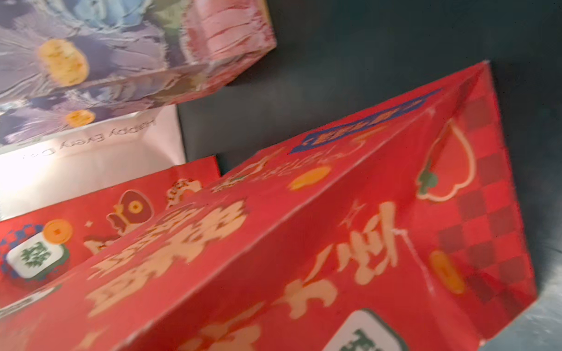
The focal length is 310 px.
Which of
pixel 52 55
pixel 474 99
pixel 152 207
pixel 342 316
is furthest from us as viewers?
pixel 152 207

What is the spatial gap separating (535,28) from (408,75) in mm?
55

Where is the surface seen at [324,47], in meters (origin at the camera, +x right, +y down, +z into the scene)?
(0.028, -0.079, 0.224)

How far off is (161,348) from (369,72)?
0.587 feet

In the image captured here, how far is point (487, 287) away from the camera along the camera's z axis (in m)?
0.148

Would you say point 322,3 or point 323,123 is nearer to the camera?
point 322,3

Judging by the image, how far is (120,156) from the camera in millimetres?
490

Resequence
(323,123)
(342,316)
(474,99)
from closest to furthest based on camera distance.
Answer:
1. (342,316)
2. (474,99)
3. (323,123)

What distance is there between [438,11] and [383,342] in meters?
0.143

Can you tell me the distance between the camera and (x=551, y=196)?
14.4 cm

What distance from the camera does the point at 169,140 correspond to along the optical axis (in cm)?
52.8

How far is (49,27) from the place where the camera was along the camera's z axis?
0.590ft

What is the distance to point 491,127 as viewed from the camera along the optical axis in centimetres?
14.8

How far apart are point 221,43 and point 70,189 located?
370 mm

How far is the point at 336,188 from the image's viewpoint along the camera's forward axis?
0.112 m

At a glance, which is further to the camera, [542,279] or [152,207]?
[152,207]

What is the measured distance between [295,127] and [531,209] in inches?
6.57

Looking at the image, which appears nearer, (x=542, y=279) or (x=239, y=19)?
(x=542, y=279)

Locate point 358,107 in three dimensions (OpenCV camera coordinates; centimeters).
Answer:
(5.0, -4.0, 21.3)

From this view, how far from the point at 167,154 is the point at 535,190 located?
49.3cm

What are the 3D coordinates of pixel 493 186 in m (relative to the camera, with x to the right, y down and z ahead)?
(0.095, 0.006, 0.149)

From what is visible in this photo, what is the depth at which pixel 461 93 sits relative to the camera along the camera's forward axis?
0.470ft

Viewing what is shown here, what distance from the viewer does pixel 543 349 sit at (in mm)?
160
